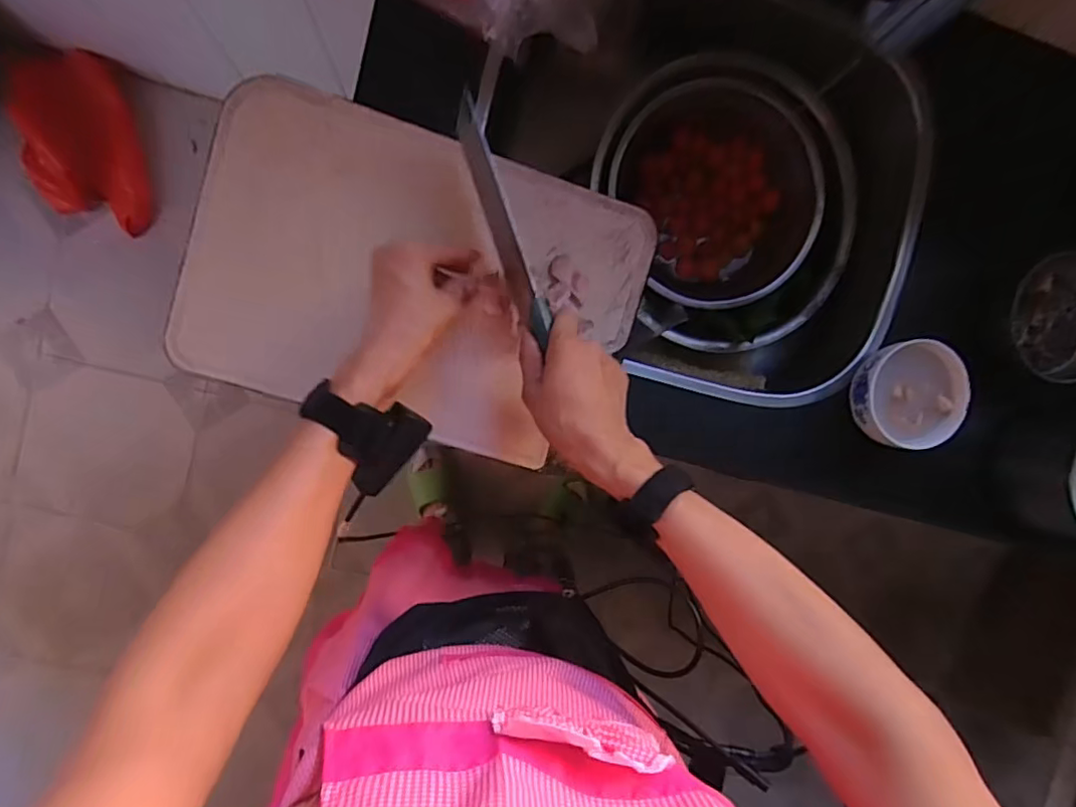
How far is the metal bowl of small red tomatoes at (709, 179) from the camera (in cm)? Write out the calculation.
Edge pixels: (592, 177), (824, 177)
Real size ≈ 25.1 cm
Apparent size = 824 - 592 = 232 px
Focal length ≈ 580 px
Distance = focal length × real size / apparent size = 580 × 25.1 / 232 = 62.8 cm
